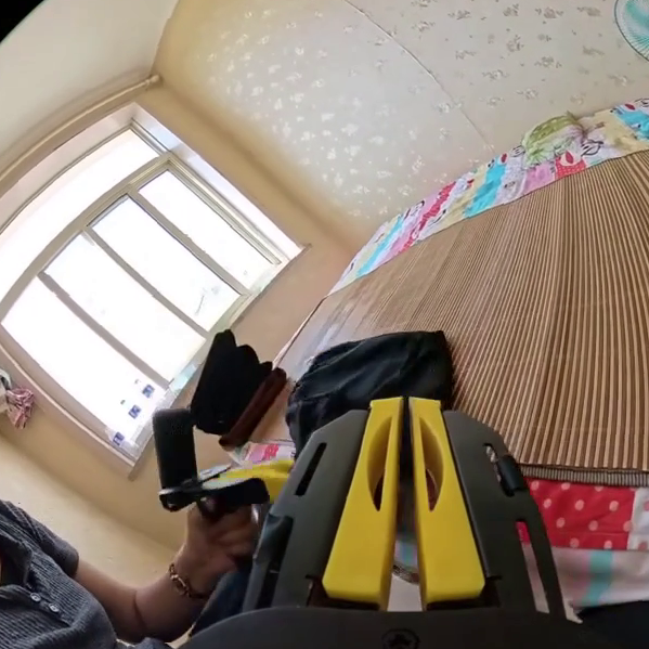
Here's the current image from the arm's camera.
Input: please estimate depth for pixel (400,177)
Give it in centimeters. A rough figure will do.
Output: The camera depth at pixel (400,177) is 174 centimeters.
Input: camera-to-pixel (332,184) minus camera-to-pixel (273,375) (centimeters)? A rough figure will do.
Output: The depth of pixel (332,184) exceeds that of pixel (273,375) by 101 centimeters.
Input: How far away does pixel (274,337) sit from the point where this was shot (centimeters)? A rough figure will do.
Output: Seen from the camera, pixel (274,337) lies at a depth of 199 centimeters.
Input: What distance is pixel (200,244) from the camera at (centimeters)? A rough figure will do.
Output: Pixel (200,244) lies at roughly 221 centimeters from the camera.
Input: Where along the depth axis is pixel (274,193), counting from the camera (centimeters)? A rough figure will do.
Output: Along the camera's viewing axis, pixel (274,193) is 234 centimeters out.
